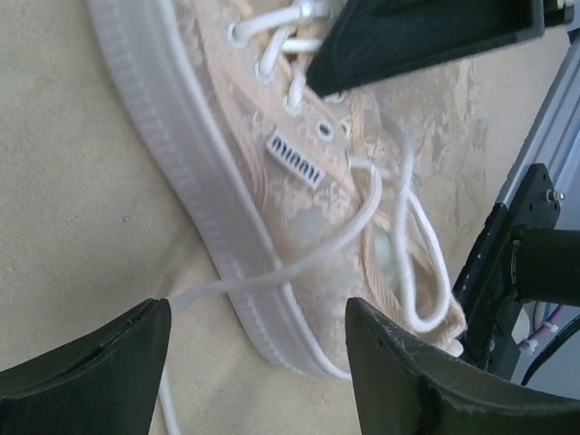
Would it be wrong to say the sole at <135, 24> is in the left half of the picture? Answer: no
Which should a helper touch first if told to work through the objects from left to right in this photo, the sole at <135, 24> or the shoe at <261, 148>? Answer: the sole
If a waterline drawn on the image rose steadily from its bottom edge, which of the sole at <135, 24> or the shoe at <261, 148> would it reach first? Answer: the shoe
